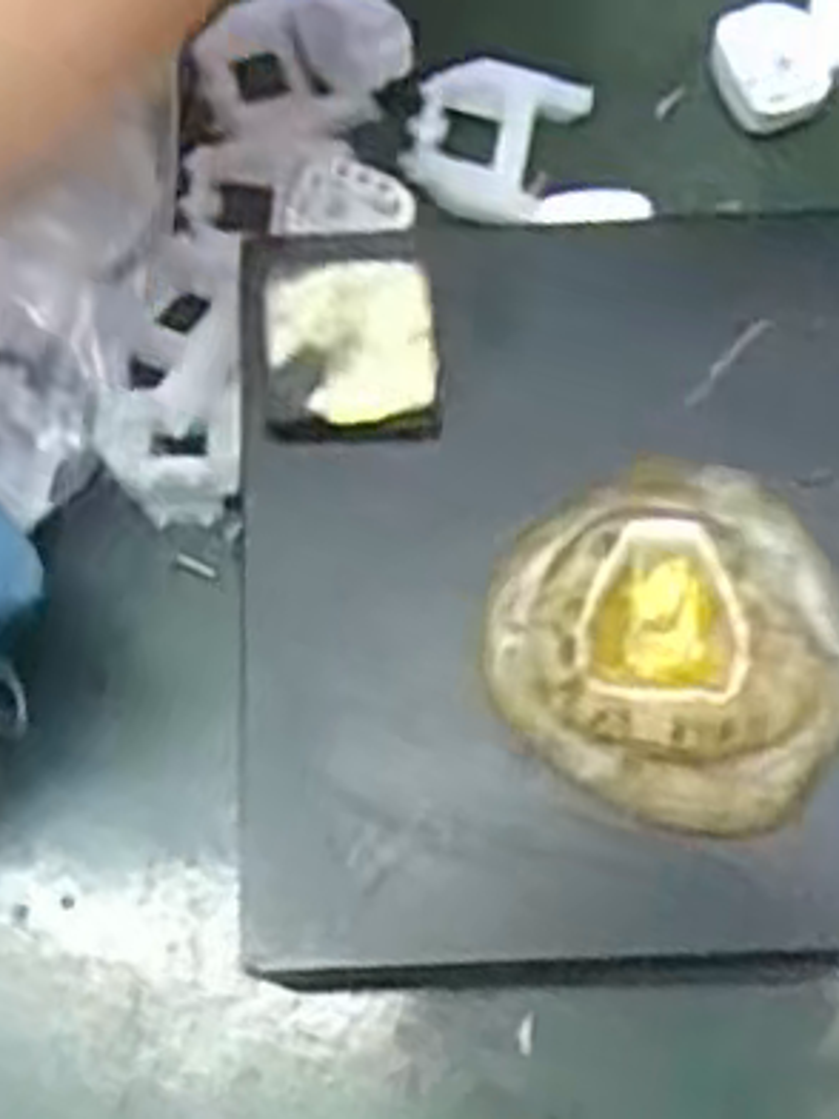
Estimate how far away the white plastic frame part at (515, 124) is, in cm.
24.6
